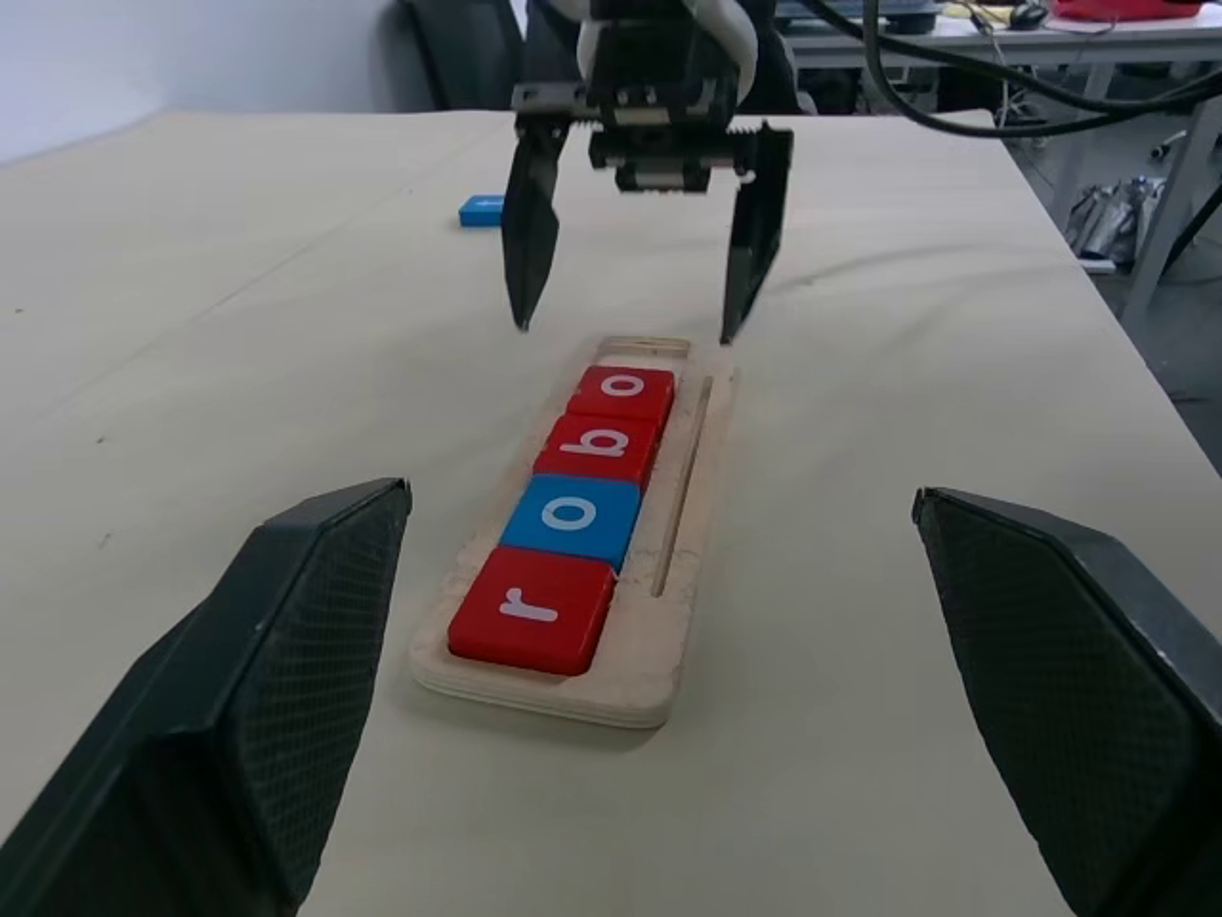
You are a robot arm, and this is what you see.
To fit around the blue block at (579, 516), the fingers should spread 3.0 centimetres.
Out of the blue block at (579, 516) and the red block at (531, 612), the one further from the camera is the blue block.
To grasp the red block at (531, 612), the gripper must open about 3.0 centimetres.
